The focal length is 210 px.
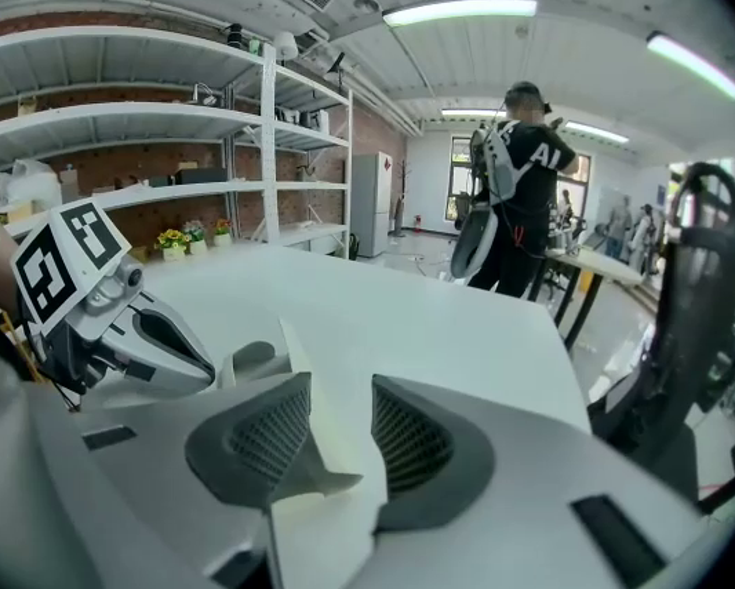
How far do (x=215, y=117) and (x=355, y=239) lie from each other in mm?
2301

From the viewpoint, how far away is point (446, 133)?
4.12 metres

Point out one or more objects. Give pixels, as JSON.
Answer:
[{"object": "dark office chair", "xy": [690, 315]}, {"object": "case", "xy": [326, 480]}]

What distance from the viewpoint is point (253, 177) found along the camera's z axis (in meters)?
1.60

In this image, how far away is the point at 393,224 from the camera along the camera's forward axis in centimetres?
463.1

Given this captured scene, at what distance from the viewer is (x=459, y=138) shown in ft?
13.48

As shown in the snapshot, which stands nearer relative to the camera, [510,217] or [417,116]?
[510,217]

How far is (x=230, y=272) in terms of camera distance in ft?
1.51

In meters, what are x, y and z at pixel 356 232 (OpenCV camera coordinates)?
(-0.151, -0.903, 2.941)

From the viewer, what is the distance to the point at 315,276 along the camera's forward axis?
469mm

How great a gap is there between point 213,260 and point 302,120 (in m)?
1.33

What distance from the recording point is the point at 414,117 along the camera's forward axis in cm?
388.1

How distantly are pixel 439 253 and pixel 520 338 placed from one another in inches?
145.86

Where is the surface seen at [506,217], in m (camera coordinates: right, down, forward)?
(0.748, -0.390, 0.973)

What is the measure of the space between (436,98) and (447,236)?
10.162 feet

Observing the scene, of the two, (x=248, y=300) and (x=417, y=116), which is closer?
(x=248, y=300)

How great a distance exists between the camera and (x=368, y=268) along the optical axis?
0.53m

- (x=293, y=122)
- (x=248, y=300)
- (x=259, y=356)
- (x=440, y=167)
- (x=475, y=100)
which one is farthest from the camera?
(x=440, y=167)
